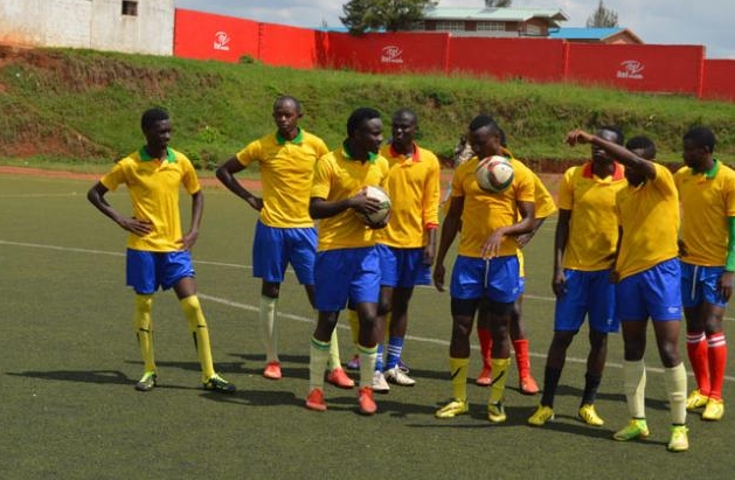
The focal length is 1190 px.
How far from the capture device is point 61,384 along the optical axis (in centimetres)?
900

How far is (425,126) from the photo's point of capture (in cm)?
5084

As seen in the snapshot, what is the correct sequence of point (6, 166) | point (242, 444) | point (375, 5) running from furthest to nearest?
point (375, 5) > point (6, 166) > point (242, 444)

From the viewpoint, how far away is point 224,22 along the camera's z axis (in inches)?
2279

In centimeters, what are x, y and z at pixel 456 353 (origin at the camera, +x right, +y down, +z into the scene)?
(64, 81, 852)

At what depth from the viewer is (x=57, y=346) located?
1052 centimetres

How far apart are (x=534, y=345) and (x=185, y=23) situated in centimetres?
4744

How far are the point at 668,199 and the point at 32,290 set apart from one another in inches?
325

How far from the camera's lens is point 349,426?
809 cm

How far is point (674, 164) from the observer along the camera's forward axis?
4283 centimetres

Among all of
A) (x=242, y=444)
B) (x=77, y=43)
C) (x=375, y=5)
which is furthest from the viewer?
(x=375, y=5)

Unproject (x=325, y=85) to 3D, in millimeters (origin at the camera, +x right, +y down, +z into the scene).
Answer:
(-1837, -6747, 52148)

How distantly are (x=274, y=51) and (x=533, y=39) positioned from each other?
514 inches

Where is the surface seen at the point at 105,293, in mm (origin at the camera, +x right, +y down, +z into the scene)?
(-2993, 615, 13698)

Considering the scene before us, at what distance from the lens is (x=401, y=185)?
942cm

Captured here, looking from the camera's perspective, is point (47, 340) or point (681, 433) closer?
point (681, 433)

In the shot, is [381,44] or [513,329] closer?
[513,329]

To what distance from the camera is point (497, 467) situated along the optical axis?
7166mm

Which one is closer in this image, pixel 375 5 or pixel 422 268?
pixel 422 268

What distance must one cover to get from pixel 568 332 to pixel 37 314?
599 cm

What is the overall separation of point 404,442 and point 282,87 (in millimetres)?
45526

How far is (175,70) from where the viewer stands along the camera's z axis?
50625 millimetres

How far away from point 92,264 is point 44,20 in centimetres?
3646
